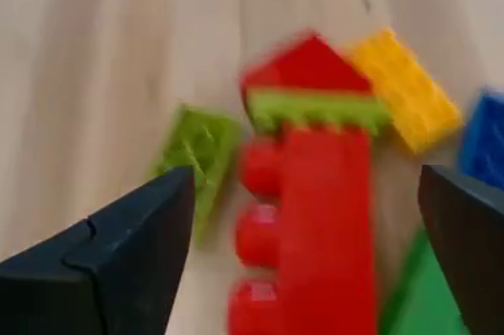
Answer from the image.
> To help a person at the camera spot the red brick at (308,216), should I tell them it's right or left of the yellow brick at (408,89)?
Left.
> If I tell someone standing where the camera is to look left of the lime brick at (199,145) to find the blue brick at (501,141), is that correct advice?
No.
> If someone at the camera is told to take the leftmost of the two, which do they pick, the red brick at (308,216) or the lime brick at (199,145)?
The lime brick.
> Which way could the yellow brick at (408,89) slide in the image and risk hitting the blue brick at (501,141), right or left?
Right.
